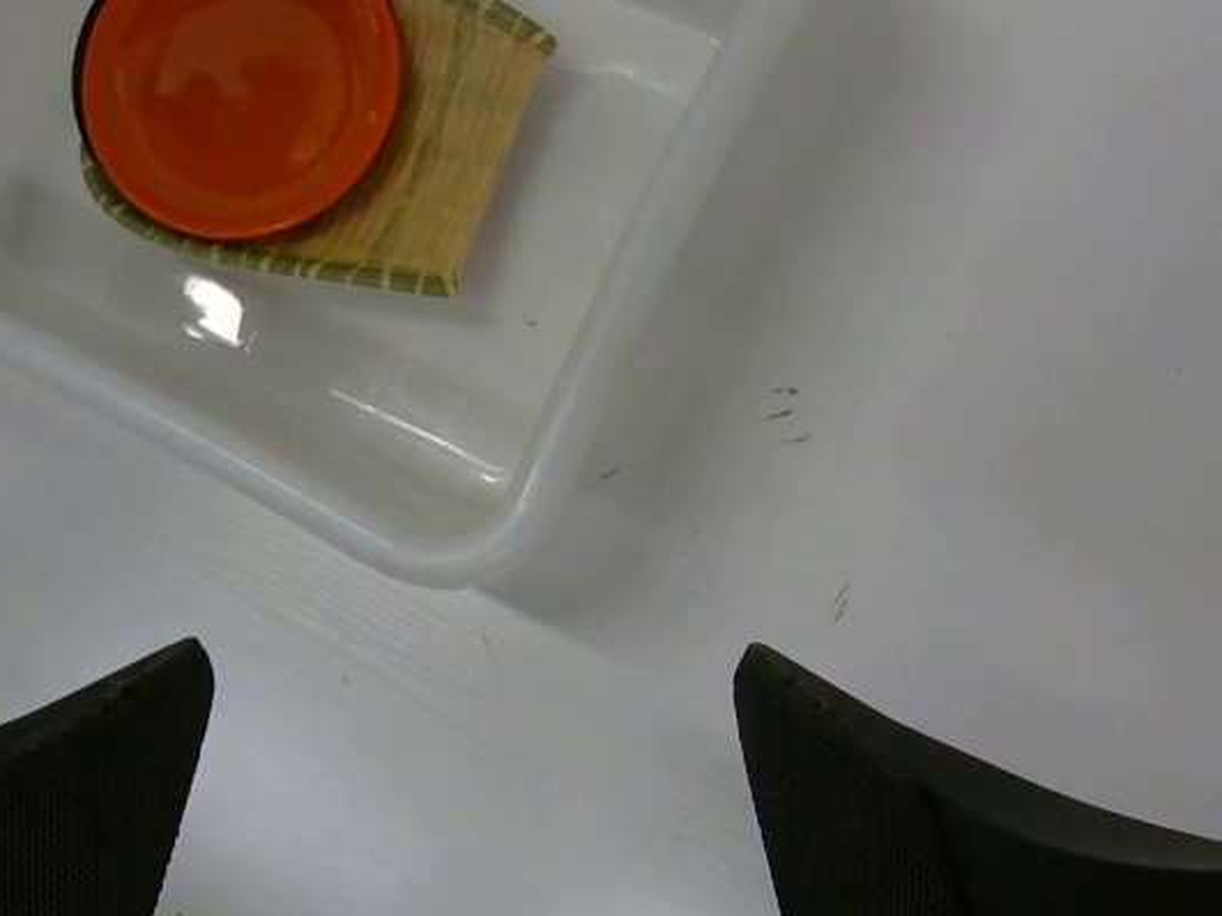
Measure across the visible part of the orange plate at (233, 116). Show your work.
Physical span ~ 14.7 cm
Edge pixels: (79, 120), (392, 120)
Span in the image = 392 - 79 = 313 px
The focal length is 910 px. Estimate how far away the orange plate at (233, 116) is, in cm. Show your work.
Depth = focal length * physical span / span in the image = 910 * 14.7 / 313 = 42.7 cm
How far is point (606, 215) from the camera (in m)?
0.416
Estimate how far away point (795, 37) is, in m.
0.411
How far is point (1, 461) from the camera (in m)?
0.475
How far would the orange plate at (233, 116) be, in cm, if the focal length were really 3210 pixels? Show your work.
Depth = focal length * physical span / span in the image = 3210 * 14.7 / 313 = 150.8 cm
